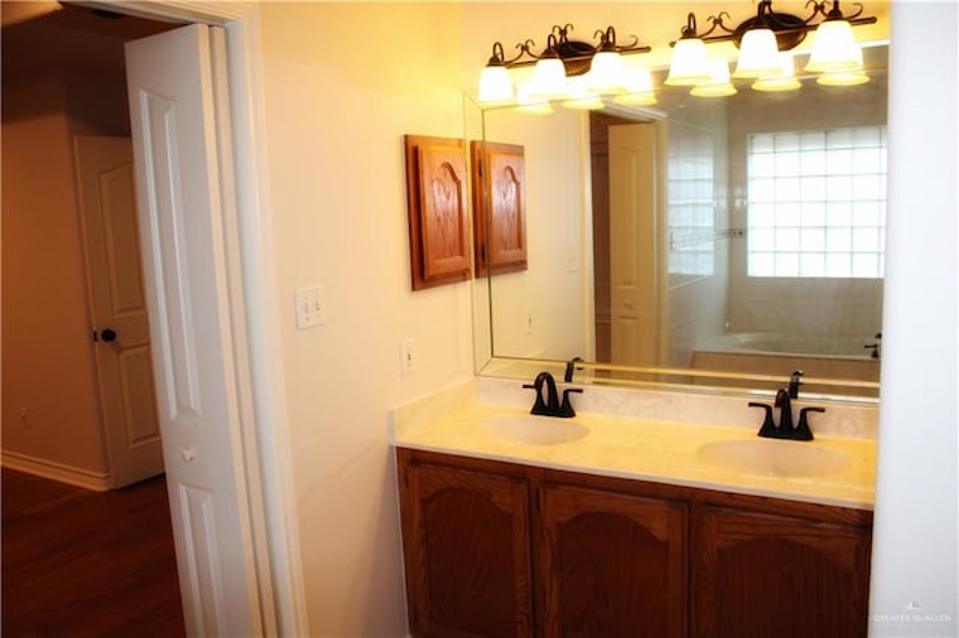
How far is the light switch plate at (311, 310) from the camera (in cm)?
205.3
